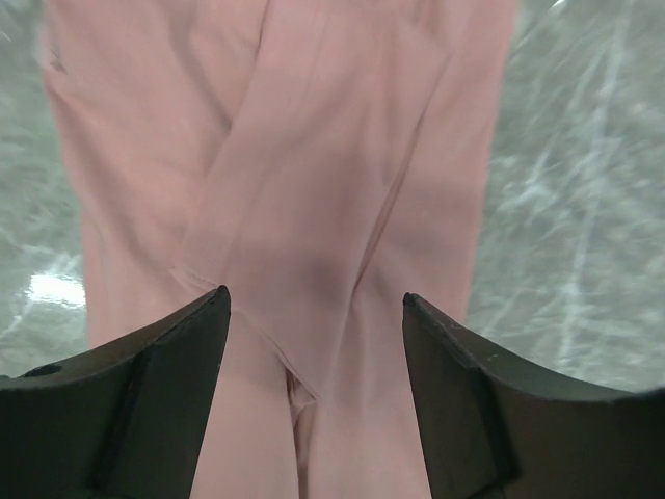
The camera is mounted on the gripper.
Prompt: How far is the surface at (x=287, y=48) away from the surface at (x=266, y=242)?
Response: 10.2 cm

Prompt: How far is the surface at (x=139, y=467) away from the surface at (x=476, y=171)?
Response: 22.5 cm

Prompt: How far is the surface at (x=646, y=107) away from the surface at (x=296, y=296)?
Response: 25.4 cm

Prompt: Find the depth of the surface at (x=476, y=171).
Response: 24.4 cm

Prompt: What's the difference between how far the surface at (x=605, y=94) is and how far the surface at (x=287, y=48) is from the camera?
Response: 4.3 cm

